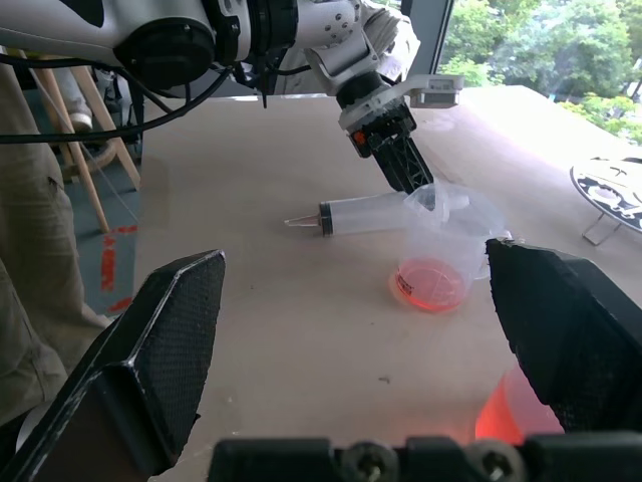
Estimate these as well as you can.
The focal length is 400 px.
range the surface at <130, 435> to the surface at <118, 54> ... 11.3 inches
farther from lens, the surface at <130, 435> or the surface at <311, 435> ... the surface at <311, 435>
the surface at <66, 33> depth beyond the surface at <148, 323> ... 7.4 inches
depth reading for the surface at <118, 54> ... 10.8 inches
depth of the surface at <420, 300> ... 12.4 inches
